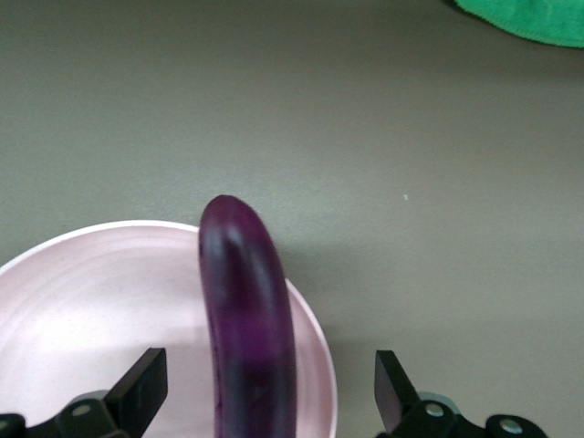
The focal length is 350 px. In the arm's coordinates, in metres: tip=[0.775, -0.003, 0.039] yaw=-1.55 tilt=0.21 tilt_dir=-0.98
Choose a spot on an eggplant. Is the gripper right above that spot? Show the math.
Eggplant: at (245, 328)
Spot straight below the gripper: (272, 356)
Offset right in the picture ≈ -0.013 m
Offset up in the picture ≈ 0.016 m
Picture right, in the arm's axes = (cos(yaw), sin(yaw)) = (cos(-1.55), sin(-1.55)) = (0.021, -1.000)
Picture up, in the arm's axes = (-sin(yaw), cos(yaw)) = (1.000, 0.021)
Move = offset right · picture right + offset up · picture up = -0.013 · (0.021, -1.000) + 0.016 · (1.000, 0.021) = (0.016, 0.013) m
Goal = tip + move = (0.775, -0.003) + (0.016, 0.013) = (0.791, 0.010) m
Length of the move = √(0.016² + 0.013²) = 0.021 m
Lined up (within 0.02 m)? 0.021 ≥ 0.02, so no
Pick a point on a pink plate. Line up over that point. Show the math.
Pink plate: at (91, 301)
Spot straight below the gripper: (272, 356)
Offset right in the picture ≈ -0.092 m
Offset up in the picture ≈ 0.023 m
Picture right, in the arm's axes = (cos(yaw), sin(yaw)) = (cos(-1.55), sin(-1.55)) = (0.021, -1.000)
Picture up, in the arm's axes = (-sin(yaw), cos(yaw)) = (1.000, 0.021)
Move = offset right · picture right + offset up · picture up = -0.092 · (0.021, -1.000) + 0.023 · (1.000, 0.021) = (0.021, 0.092) m
Goal = tip + move = (0.775, -0.003) + (0.021, 0.092) = (0.796, 0.089) m
Length of the move = √(0.021² + 0.092²) = 0.094 m
Already lined up (within 0.02 m)? 0.094 ≥ 0.02, so no
